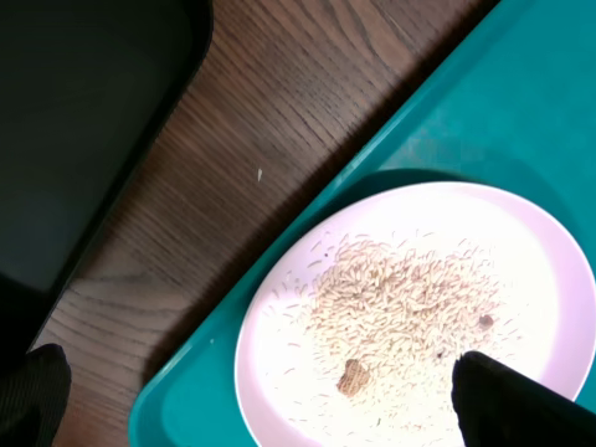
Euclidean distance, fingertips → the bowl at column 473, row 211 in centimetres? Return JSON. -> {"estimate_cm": 14.7}
